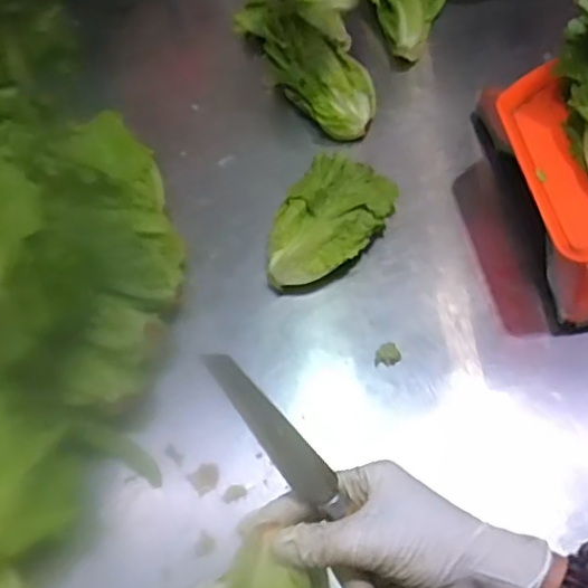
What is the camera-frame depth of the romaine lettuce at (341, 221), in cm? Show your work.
Edge pixels: (370, 166), (273, 286)
Real span parallel to the image plane ≈ 16.3 cm
Span in the image = sqrt((370 - 273)^2 + (286 - 166)^2) = 154 px
Focal length ≈ 680 px
Distance = focal length * real span / span in the image = 680 * 16.3 / 154 = 72.0 cm
